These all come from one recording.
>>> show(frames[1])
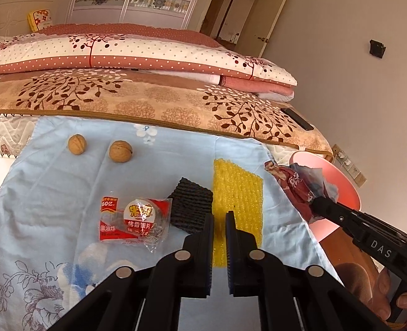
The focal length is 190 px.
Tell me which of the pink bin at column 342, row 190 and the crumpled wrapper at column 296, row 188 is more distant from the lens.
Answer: The pink bin
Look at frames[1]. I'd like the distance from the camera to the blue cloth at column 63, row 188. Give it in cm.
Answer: 21.9 centimeters
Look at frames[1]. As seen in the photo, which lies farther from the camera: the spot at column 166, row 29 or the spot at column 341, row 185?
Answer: The spot at column 166, row 29
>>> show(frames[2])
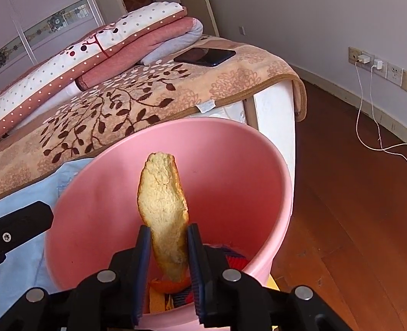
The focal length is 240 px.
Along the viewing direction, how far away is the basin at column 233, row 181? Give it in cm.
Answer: 25.7 centimeters
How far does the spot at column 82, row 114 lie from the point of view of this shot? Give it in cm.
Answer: 44.3 centimeters
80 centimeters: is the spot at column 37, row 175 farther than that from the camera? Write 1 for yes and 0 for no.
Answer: 0
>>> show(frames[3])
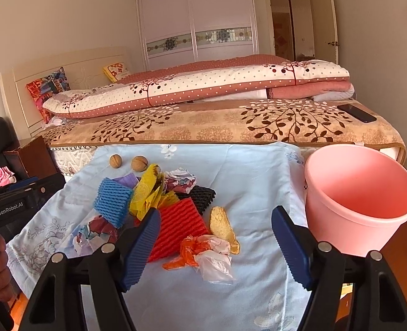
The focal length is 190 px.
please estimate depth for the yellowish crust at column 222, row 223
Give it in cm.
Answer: 24.2 centimeters
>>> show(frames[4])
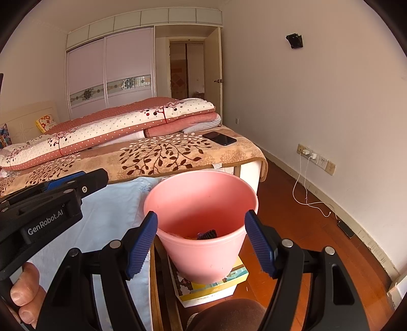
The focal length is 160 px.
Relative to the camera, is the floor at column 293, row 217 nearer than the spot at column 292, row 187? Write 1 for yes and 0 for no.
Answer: 1
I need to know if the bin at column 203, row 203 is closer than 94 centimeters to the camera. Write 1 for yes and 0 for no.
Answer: 1
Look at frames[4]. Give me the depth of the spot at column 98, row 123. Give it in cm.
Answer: 62.8 centimeters
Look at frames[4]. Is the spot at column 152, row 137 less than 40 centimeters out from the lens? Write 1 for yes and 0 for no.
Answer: 0
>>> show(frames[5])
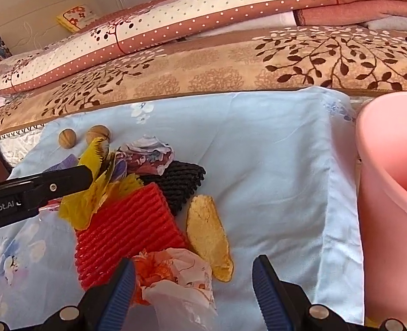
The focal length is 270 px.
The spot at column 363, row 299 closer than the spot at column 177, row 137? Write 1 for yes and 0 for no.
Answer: 1
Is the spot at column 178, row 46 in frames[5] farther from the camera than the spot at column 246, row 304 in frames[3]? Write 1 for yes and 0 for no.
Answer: 1
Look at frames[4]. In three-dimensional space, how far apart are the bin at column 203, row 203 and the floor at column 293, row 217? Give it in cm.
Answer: 77.4 centimeters
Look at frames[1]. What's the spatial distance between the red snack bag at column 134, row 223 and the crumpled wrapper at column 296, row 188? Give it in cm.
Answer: 18.1 centimeters
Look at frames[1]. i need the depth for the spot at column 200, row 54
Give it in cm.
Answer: 60.1 centimeters
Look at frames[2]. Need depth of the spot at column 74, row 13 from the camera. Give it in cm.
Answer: 181.7 centimeters
